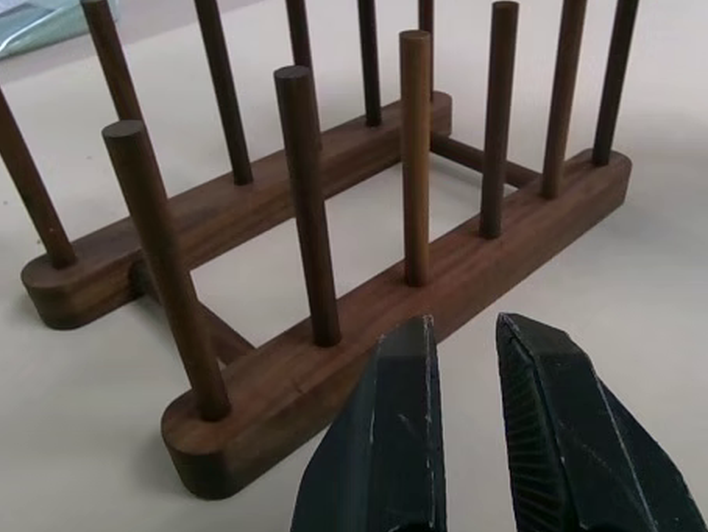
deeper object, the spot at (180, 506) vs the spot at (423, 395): the spot at (180, 506)
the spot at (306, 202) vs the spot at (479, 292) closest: the spot at (306, 202)
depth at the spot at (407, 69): 0.16 meters
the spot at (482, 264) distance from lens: 0.20 meters
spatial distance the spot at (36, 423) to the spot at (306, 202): 0.10 meters
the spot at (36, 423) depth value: 0.18 meters
